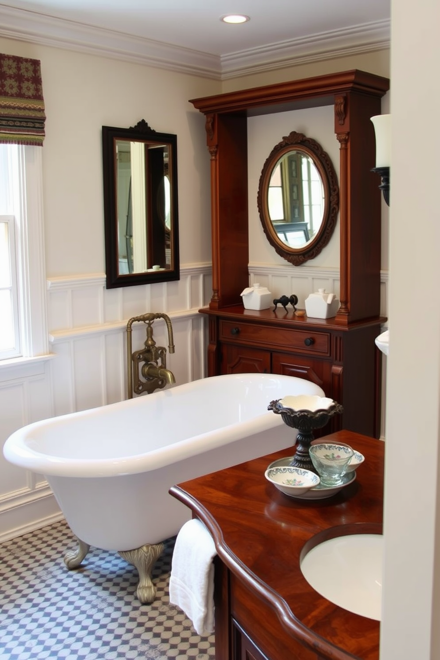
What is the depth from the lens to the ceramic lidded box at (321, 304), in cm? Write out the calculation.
Opposite edges: (304, 304), (338, 304)
True size across the view: about 18.8 cm
Size in pixels = 338 - 304 = 34 px
Focal length: about 650 px
Depth = focal length * true size / size in pixels = 650 * 18.8 / 34 = 359.4 cm
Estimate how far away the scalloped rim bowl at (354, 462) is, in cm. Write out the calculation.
Opposite edges: (353, 449), (346, 473)
True size across the view: about 6.6 cm
Size in pixels = sqrt((353 - 346)^2 + (473 - 449)^2) = 25 px
Depth = focal length * true size / size in pixels = 650 * 6.6 / 25 = 171.6 cm
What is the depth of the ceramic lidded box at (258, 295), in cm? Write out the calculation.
Opposite edges: (240, 295), (272, 295)
True size across the view: about 19.2 cm
Size in pixels = 272 - 240 = 32 px
Depth = focal length * true size / size in pixels = 650 * 19.2 / 32 = 390.0 cm
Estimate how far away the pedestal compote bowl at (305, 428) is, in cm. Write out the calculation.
Opposite edges: (306, 395), (306, 469)
True size across the view: about 19.9 cm
Size in pixels = 469 - 395 = 74 px
Depth = focal length * true size / size in pixels = 650 * 19.9 / 74 = 174.8 cm
